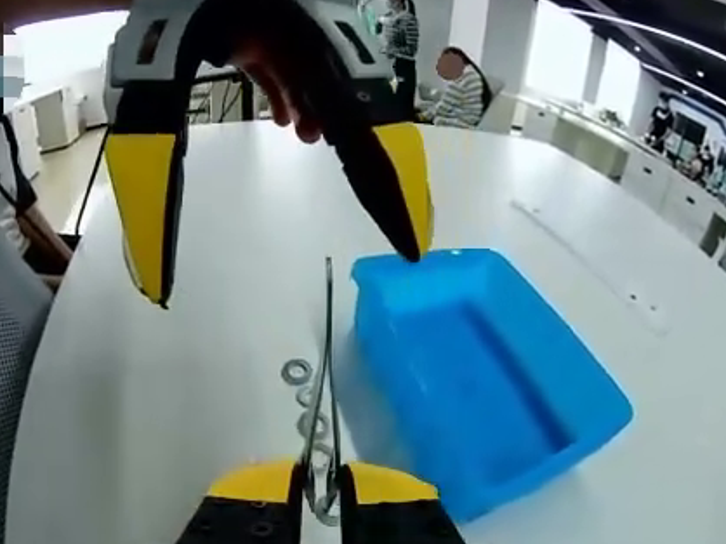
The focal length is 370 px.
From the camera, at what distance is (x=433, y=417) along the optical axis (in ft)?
0.509

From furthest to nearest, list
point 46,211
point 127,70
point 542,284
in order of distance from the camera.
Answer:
point 46,211
point 542,284
point 127,70

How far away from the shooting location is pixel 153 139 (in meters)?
0.092

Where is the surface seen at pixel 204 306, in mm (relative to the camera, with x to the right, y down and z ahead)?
(-118, 25, 255)

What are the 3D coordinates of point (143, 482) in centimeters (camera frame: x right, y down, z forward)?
(-11.1, 10.7, 14.0)

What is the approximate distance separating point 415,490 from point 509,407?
0.158m

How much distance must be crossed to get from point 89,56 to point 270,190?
4385 millimetres

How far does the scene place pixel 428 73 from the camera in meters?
3.501

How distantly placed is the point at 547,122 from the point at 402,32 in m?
1.576

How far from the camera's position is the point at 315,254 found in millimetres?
330

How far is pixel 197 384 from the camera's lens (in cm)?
19.8

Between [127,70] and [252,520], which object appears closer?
[252,520]

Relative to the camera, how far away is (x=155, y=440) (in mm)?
162

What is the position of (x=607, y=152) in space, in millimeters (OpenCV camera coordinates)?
(2133, -1063, 2555)

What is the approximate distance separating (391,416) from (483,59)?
434.3 cm

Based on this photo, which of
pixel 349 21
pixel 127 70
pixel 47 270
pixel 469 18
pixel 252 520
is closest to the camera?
pixel 252 520

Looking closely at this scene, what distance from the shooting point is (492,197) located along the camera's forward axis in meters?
0.525

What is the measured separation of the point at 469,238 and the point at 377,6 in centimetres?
184.0

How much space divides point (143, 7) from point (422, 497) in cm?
18.4

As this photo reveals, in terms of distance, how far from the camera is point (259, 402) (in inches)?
7.78

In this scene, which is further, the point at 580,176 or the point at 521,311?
the point at 580,176

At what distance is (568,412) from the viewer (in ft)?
0.653

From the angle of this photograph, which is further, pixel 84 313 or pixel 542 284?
pixel 542 284
